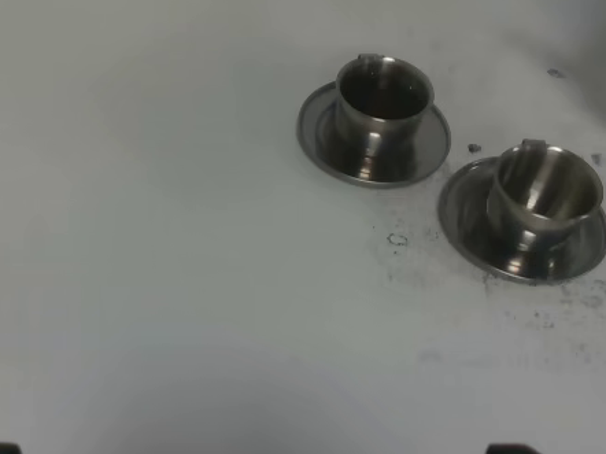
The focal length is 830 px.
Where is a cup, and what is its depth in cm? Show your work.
Location: (547, 189)
Endpoints: (495, 230), (579, 157)
Apparent size = √((579 − 495)² + (230 − 157)²) = 111 px
Actual size ≈ 6.0 cm
Depth = focal length × actual size / apparent size = 830 × 6.0 / 111 = 44.9 cm
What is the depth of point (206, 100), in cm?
53.4
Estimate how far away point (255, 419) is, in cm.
39.4
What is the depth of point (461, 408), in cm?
40.5
